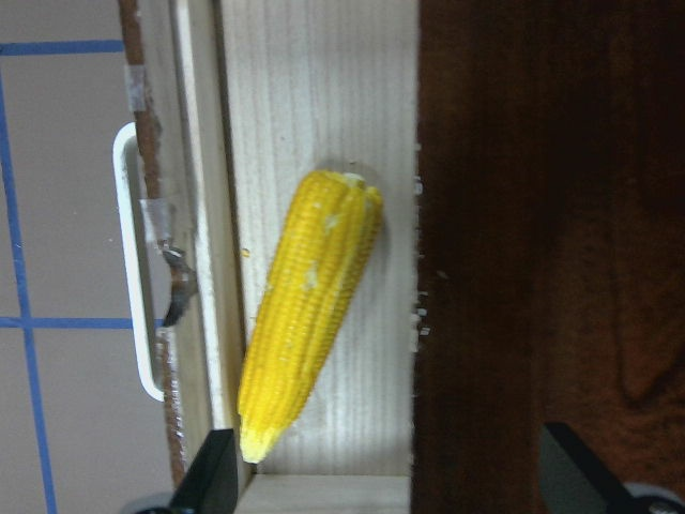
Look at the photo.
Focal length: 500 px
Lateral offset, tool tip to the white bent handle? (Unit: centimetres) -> left: 13.5 cm
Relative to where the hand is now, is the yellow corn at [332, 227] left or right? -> left
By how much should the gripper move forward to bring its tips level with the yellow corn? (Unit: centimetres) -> 10.3 cm
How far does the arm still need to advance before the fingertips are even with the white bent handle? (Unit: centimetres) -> 12.4 cm
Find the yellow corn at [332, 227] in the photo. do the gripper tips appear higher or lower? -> lower
